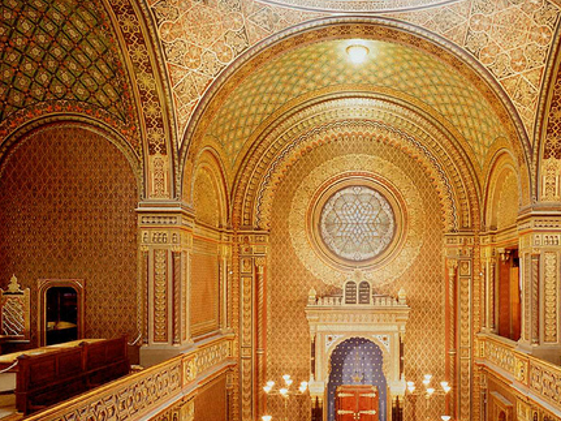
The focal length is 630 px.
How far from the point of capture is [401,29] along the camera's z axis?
41.0 ft

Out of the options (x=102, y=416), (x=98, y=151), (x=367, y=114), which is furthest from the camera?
(x=367, y=114)

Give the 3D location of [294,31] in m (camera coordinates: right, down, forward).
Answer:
(0.30, -3.67, 12.74)

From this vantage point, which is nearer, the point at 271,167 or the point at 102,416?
the point at 102,416

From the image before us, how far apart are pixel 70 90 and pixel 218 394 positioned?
8525 millimetres

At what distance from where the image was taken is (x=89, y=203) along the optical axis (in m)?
15.2

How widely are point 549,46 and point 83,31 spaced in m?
8.99

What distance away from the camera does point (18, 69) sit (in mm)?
13696

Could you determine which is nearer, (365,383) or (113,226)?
(113,226)

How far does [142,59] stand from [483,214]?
1007cm

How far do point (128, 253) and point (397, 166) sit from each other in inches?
316

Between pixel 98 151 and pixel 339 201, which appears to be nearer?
pixel 98 151

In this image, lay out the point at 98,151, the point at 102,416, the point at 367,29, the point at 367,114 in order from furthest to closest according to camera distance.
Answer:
the point at 367,114, the point at 98,151, the point at 367,29, the point at 102,416

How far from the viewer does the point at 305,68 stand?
15.8m

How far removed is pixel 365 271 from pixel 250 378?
14.4 feet

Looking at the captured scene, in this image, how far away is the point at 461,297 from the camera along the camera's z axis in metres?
17.5

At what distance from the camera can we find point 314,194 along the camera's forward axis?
61.4ft

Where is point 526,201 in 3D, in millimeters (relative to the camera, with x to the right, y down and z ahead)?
(5271, -183, 12876)

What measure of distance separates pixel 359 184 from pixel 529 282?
22.5 feet

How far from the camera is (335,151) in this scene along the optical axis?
1870 cm

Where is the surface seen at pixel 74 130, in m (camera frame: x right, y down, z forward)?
(-4.66, -1.85, 15.07)

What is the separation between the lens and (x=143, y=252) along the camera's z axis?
13810 millimetres

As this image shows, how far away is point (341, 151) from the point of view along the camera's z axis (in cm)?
1869
